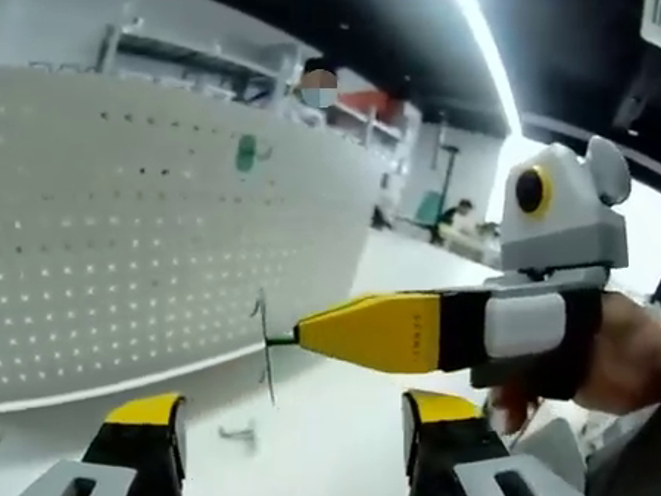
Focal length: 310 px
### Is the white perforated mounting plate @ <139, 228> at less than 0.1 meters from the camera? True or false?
False

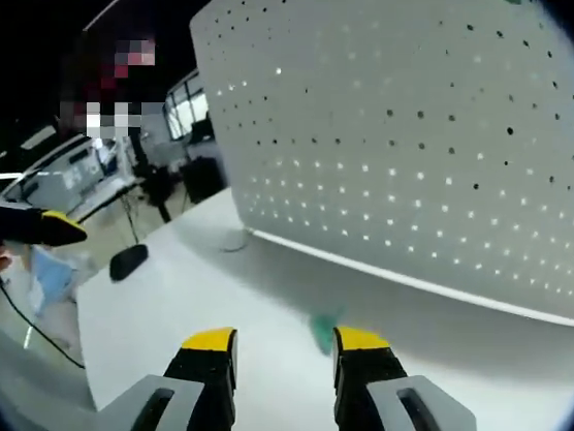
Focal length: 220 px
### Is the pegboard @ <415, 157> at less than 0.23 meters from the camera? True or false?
True

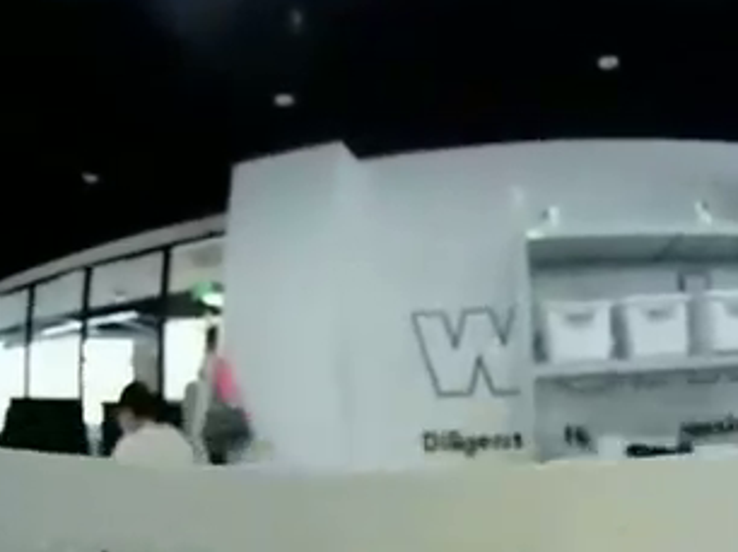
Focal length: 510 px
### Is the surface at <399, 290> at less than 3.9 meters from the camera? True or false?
True

